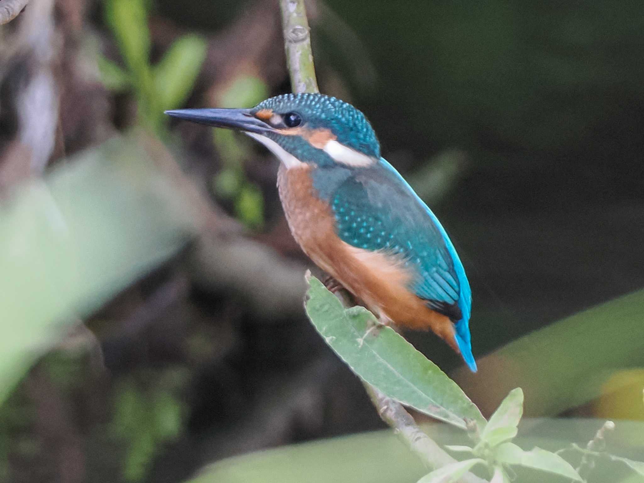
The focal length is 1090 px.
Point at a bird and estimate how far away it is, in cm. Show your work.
Location: (358, 213)
Edges: (261, 103), (474, 371)
Apparent span = √((474 - 261)² + (371 - 103)²) = 342 px
Actual span ≈ 13.8 cm
Distance from the camera = focal length · actual span / apparent span = 1090 · 13.8 / 342 = 44.0 cm
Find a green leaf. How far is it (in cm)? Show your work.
Location: (387, 359)
Edges: (308, 299), (483, 424)
Apparent span = √((483 - 308)² + (424 - 299)²) = 215 px
Actual span ≈ 6.6 cm
Distance from the camera = focal length · actual span / apparent span = 1090 · 6.6 / 215 = 33.5 cm
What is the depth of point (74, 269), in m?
0.314
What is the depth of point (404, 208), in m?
0.424
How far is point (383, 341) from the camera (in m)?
0.337
